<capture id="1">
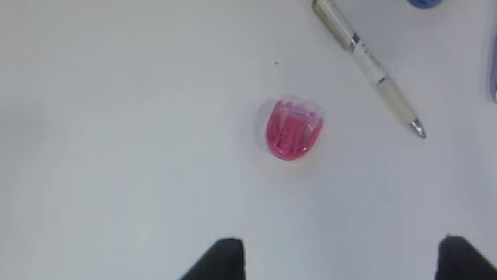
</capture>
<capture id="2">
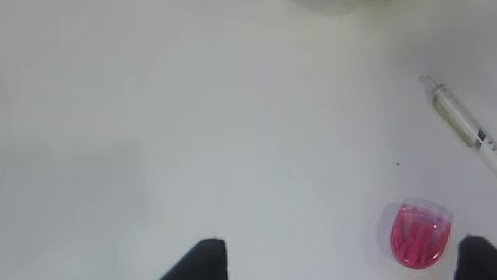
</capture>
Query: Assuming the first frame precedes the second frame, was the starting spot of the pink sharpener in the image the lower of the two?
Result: no
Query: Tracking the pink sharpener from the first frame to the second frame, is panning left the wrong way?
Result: yes
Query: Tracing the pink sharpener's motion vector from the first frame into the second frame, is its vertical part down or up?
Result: down
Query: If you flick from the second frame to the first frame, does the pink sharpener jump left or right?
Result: left
